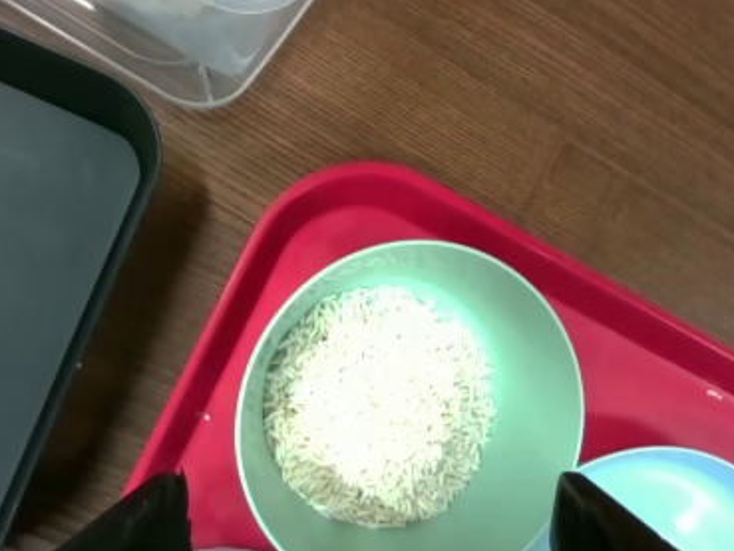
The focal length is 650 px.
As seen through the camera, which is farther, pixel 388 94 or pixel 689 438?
pixel 689 438

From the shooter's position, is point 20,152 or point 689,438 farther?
point 689,438

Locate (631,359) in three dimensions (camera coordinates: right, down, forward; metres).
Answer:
(0.117, 0.037, 0.284)

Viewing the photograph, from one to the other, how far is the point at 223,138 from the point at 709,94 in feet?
0.73

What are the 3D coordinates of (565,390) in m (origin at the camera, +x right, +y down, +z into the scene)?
(0.071, 0.041, 0.228)

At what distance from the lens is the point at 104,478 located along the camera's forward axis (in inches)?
9.25

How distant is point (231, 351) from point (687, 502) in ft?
0.70

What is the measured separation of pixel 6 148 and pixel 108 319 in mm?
68

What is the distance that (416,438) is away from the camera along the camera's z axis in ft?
0.80

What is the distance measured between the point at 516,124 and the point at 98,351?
189 millimetres

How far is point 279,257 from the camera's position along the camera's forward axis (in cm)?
24.7

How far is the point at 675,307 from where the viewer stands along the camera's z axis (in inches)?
11.54

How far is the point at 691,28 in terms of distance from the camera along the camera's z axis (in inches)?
11.63

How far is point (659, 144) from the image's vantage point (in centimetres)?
29.1

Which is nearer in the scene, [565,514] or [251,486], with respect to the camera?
[565,514]

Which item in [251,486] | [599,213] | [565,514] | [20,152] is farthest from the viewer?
[599,213]

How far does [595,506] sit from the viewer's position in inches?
3.13

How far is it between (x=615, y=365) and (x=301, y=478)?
5.71 inches

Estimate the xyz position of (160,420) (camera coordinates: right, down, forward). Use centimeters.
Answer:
(-7.2, 5.0, 22.5)

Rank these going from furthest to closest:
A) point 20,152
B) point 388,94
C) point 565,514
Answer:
point 388,94, point 20,152, point 565,514

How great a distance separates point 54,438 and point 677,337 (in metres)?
0.25

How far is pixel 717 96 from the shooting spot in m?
0.30

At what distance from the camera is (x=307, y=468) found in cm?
23.7
